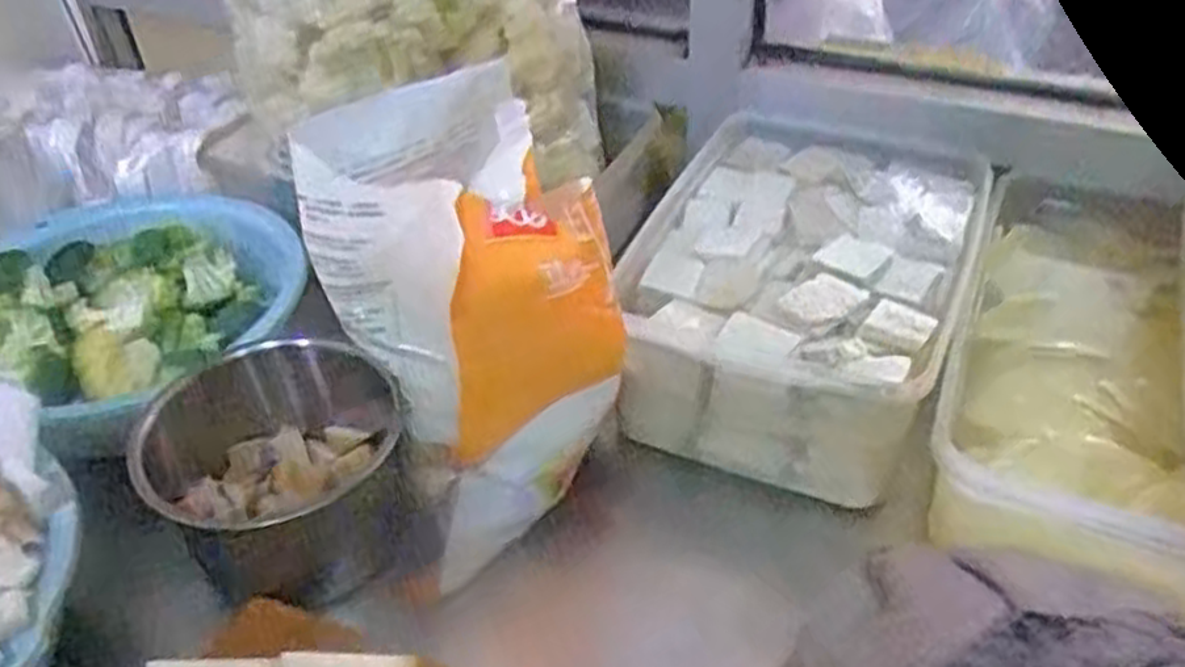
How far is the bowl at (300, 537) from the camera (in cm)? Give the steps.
Opposite edges: (128, 472), (404, 472)
Actual span ≈ 15.3 cm
Span in the image = 404 - 128 = 276 px
Focal length ≈ 960 px
Depth = focal length * actual span / span in the image = 960 * 15.3 / 276 = 53.2 cm
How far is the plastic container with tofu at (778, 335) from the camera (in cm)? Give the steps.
Opposite edges: (844, 130), (740, 477)
Actual span ≈ 23.5 cm
Span in the image = sqrt((844 - 740)^2 + (477 - 130)^2) = 362 px
Depth = focal length * actual span / span in the image = 960 * 23.5 / 362 = 62.3 cm
